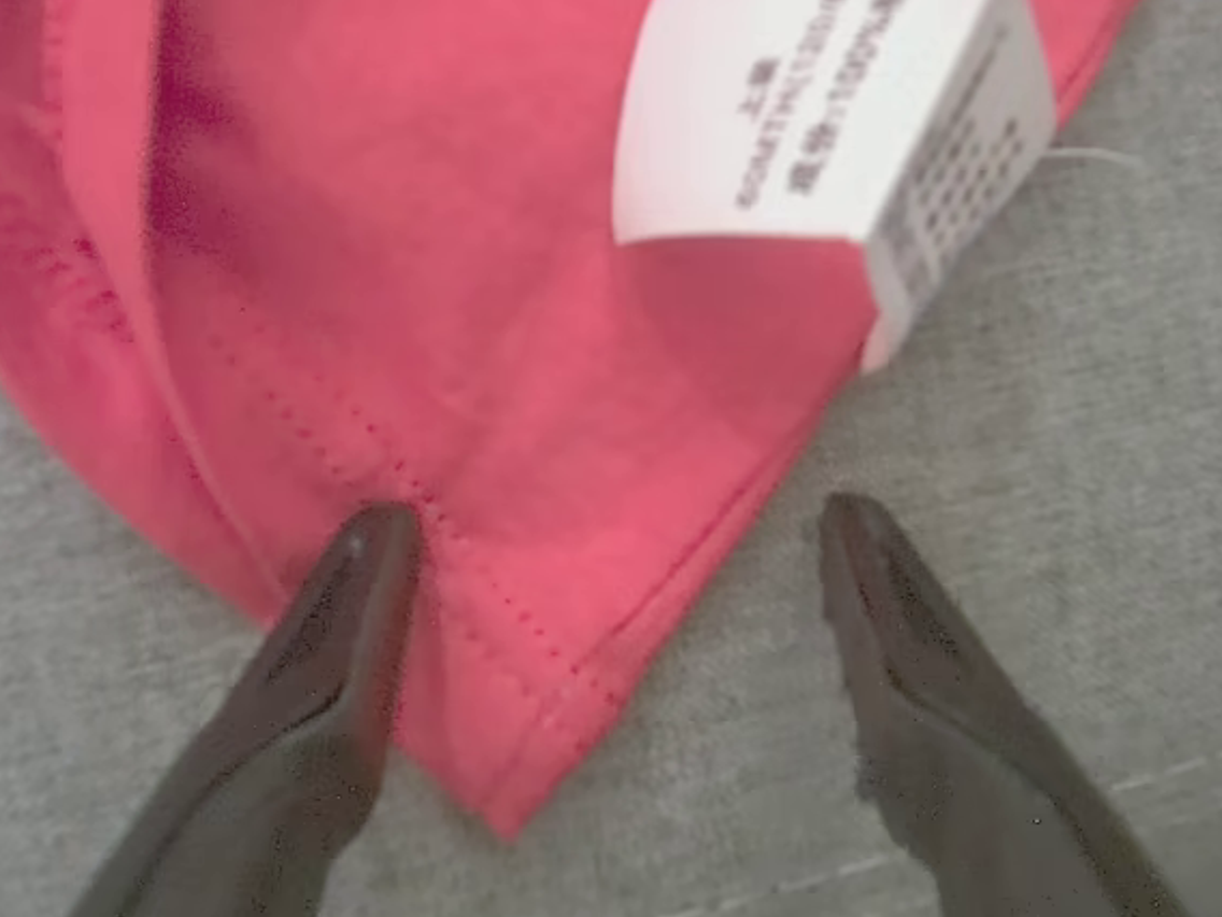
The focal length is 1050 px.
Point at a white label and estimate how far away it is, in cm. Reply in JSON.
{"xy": [837, 95], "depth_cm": 7.6}
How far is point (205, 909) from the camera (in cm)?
6.4
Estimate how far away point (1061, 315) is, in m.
0.109
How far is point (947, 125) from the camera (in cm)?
7.5
